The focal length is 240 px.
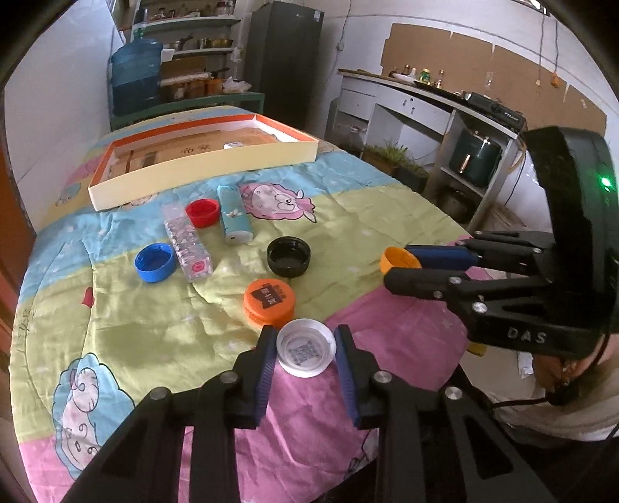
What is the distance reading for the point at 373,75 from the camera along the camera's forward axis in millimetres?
1009

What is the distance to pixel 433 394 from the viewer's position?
6.6cm

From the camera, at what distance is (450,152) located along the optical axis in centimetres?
100.8

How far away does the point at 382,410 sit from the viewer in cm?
6.5

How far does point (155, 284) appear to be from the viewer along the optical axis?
0.139 metres

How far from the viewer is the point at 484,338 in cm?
8.3

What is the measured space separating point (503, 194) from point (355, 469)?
1575mm

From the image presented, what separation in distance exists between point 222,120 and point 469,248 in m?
0.469

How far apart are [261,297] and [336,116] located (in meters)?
1.746

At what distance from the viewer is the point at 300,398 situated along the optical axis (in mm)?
106

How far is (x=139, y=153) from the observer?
0.296 m

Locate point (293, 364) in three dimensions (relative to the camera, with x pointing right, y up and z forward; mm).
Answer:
(-7, -48, 114)

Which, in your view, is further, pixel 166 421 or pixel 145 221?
pixel 145 221

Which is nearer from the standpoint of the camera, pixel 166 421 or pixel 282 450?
pixel 166 421

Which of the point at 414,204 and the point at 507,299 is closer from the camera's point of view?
the point at 507,299

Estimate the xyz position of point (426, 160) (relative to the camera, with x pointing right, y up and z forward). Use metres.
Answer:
(0.751, 0.696, 1.251)

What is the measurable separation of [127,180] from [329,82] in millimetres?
2485
